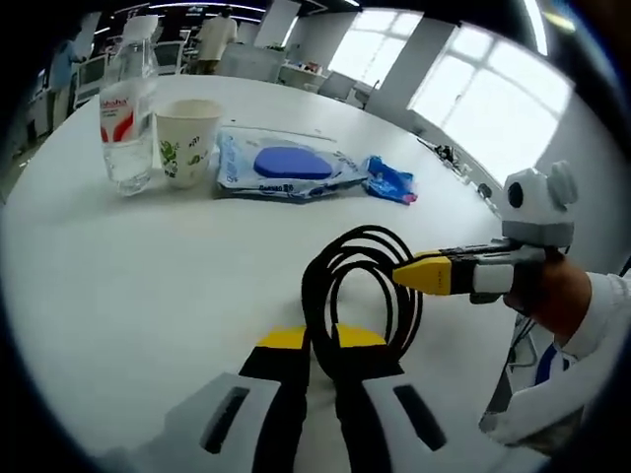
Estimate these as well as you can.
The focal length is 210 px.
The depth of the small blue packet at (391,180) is 37.5 centimeters.
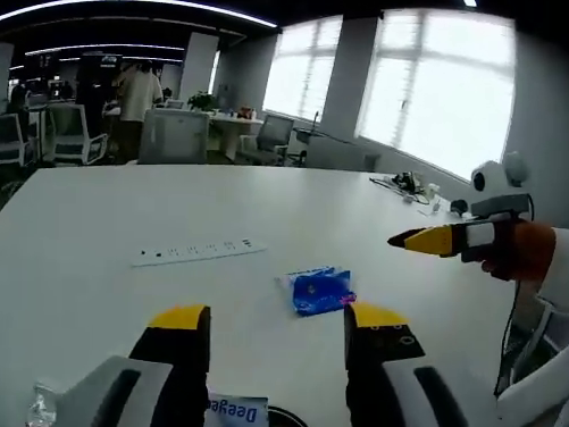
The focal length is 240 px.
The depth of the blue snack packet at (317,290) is 42.4 centimeters.
